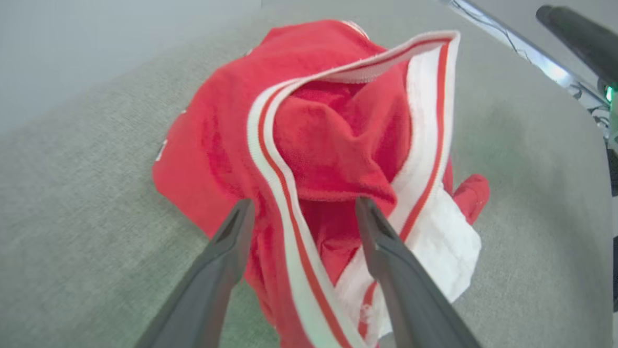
Tell me by how much the surface at (500, 148) is farther from the camera than the surface at (29, 134).
95 mm.
Tell me the distance from the camera to the surface at (47, 262).
131 mm.
Quick one: depth of the surface at (140, 146)?
177 mm.
Of the surface at (507, 57) and the surface at (453, 225), which is a longer way from the camera?
The surface at (507, 57).
Tell me how far it is between the surface at (29, 134) and the surface at (500, 148).
404 mm.
Length of the straight line joining the surface at (507, 57) and the surface at (140, 146)?
491 mm.
Given 300 mm, is the surface at (59, 133) nearer the camera than that? Write 1 for yes and 0 for no.
1
